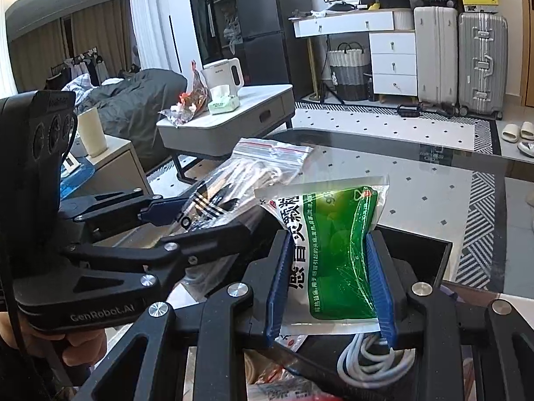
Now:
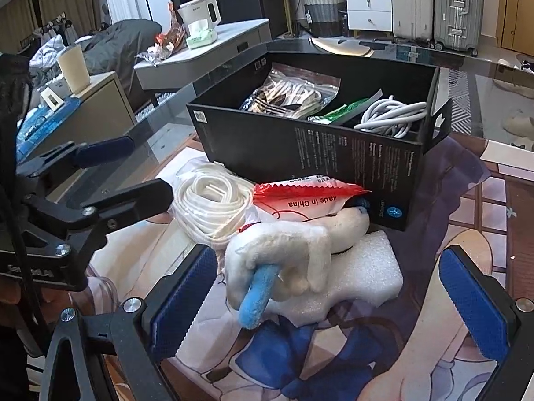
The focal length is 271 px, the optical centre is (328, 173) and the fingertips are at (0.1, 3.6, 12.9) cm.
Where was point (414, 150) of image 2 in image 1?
[387, 395]
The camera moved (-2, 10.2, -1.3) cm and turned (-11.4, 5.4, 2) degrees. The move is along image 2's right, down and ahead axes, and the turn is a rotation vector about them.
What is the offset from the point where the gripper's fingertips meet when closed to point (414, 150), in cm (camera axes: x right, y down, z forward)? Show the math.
In image 1: (387, 395)
Lens distortion: too large to triangulate
Depth by eye ≈ 13.3 cm
Right of the camera ≈ 4.4 cm
Down from the camera ≈ -1.2 cm
Offset = (right, down, depth) - fingertips = (4.4, -1.2, 13.3) - (0.1, 3.6, 12.9) = (4.3, -4.8, 0.4) cm
Between the fingers? no
